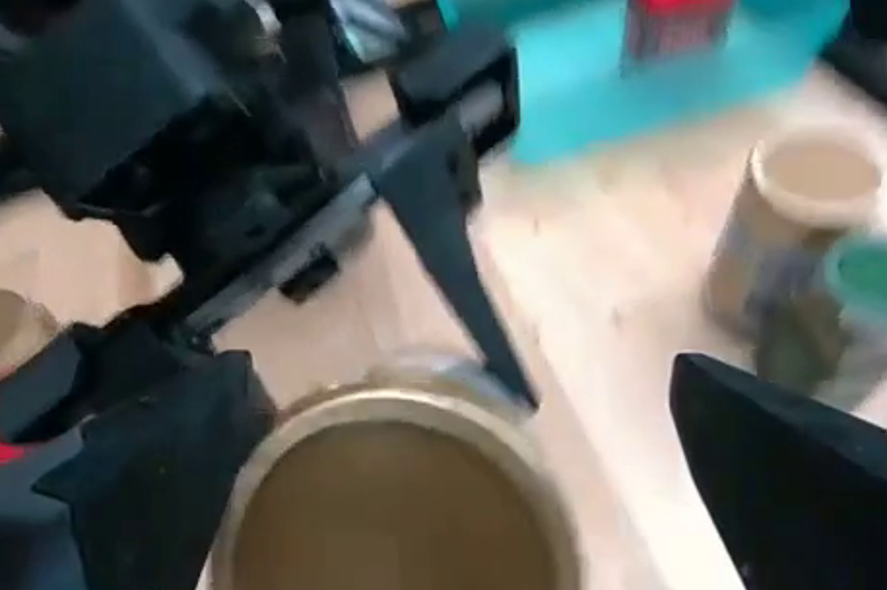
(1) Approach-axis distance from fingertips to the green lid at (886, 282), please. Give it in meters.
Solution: 0.14 meters
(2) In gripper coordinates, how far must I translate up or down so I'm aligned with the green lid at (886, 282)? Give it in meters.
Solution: down by 0.04 meters
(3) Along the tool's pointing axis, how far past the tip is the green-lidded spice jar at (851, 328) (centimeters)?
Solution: 14 centimeters
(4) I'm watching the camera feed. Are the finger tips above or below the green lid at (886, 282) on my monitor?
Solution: below
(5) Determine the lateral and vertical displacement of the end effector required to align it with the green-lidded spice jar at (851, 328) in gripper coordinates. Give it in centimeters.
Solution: right by 18 centimeters, down by 6 centimeters
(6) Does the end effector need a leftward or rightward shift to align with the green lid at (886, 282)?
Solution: right
